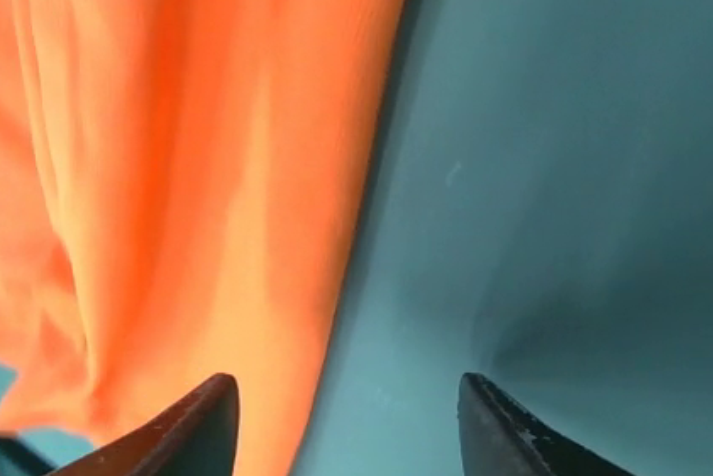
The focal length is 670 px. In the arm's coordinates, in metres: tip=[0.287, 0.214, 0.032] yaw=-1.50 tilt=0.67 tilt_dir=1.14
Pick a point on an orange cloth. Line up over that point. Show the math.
Orange cloth: at (132, 70)
Going straight down, the gripper lands at: (399, 337)
Gap right in the picture ≈ -0.064 m
Gap up in the picture ≈ 0.059 m
Picture right, in the arm's axes = (cos(yaw), sin(yaw)) = (cos(-1.50), sin(-1.50)) = (0.071, -0.997)
Picture up, in the arm's axes = (-sin(yaw), cos(yaw)) = (0.997, 0.071)
Move = gap right × picture right + gap up × picture up = -0.064 × (0.071, -0.997) + 0.059 × (0.997, 0.071) = (0.054, 0.068) m
New position = tip + move = (0.287, 0.214) + (0.054, 0.068) = (0.341, 0.282) m
Length of the move = √(0.054² + 0.068²) = 0.087 m
Already lined up (within 0.02 m)? 0.087 ≥ 0.02, so no
